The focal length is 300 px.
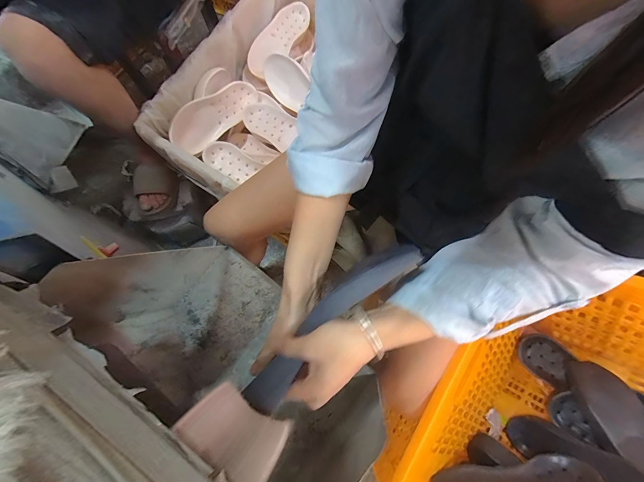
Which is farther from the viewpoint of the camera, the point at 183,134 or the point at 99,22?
the point at 183,134

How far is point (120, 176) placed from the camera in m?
1.104

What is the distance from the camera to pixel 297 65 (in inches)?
32.44

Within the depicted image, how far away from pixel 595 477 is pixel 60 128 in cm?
124.0

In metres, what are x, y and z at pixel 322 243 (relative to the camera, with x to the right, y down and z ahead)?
(0.001, 0.003, 0.349)

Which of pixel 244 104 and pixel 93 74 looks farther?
pixel 244 104

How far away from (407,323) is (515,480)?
0.535 metres

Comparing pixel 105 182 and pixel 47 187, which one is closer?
pixel 47 187

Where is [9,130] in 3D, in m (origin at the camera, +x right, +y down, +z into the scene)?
(-0.577, -0.204, 0.554)

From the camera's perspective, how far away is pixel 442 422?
0.519 meters

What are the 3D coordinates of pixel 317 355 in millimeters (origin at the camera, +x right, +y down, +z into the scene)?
(-4, 106, 279)

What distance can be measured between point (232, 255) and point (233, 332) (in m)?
0.162

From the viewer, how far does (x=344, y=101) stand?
289 millimetres

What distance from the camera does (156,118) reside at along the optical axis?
73.2 centimetres

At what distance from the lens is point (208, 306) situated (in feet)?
2.065

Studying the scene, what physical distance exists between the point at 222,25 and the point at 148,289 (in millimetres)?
681

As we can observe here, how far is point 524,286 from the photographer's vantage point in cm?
27.0

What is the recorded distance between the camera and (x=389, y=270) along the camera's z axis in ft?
0.935

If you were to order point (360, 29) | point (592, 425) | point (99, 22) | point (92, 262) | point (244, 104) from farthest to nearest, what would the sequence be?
point (244, 104), point (592, 425), point (99, 22), point (92, 262), point (360, 29)

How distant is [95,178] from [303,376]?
1146 millimetres

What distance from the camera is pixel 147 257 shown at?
0.435 metres

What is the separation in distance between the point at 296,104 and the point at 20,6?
54.4 centimetres

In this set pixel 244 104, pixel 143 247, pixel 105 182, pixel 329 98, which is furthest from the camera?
pixel 105 182
